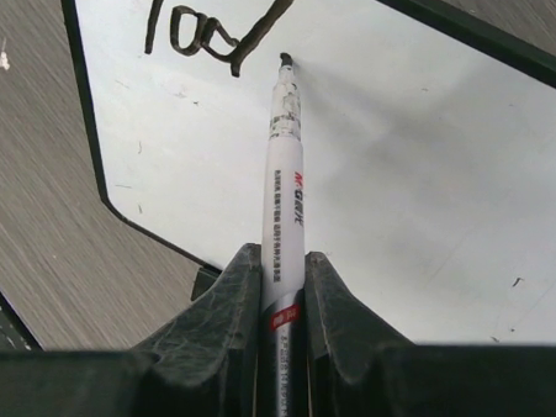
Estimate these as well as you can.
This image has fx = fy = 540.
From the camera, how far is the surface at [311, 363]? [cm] 9.2
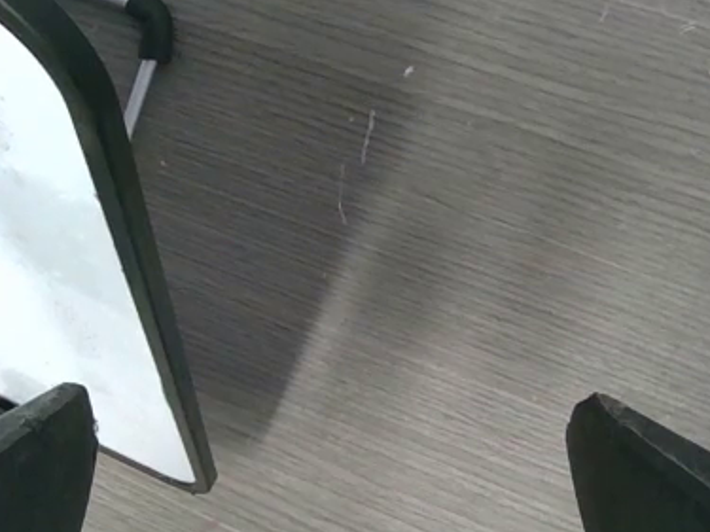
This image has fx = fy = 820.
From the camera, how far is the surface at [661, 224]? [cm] 26.0
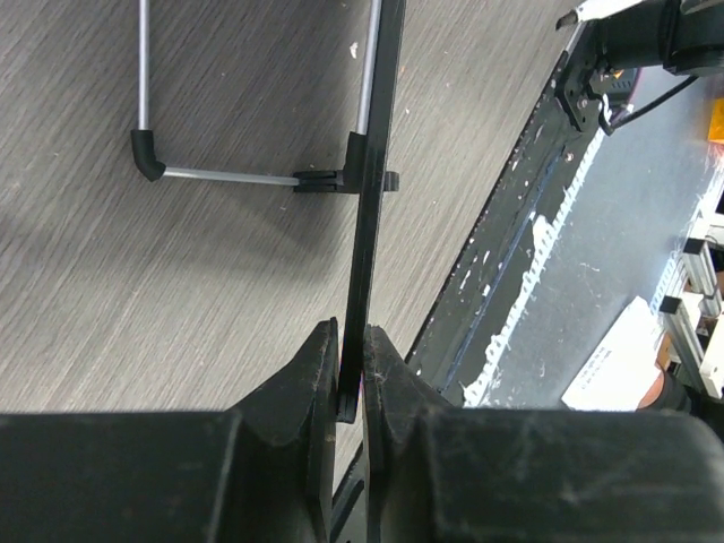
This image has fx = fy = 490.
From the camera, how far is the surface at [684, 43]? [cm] 44.7
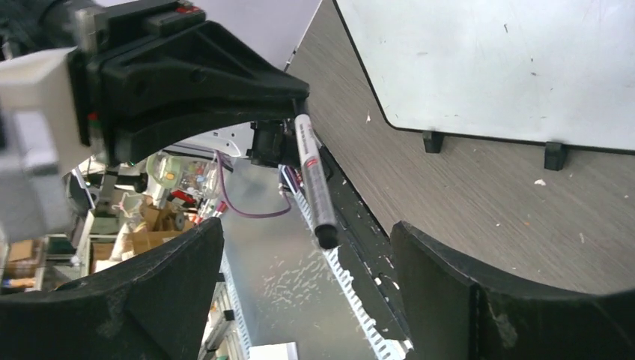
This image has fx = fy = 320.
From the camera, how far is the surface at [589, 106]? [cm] 26.8
